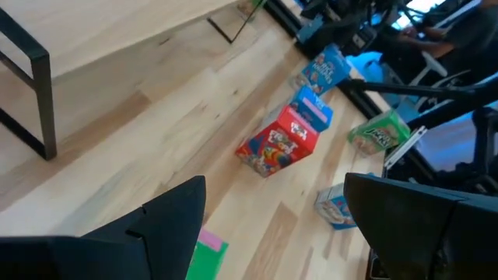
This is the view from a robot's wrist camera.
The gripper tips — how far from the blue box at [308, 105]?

31.9 cm.

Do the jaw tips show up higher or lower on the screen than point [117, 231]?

Higher.

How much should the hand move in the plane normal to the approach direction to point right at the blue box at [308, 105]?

Right by 8.1 cm; down by 2.7 cm.

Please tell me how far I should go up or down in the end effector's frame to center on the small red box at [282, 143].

Down by 7.3 cm.

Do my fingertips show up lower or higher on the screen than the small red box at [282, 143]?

Lower.

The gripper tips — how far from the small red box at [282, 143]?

26.6 cm.

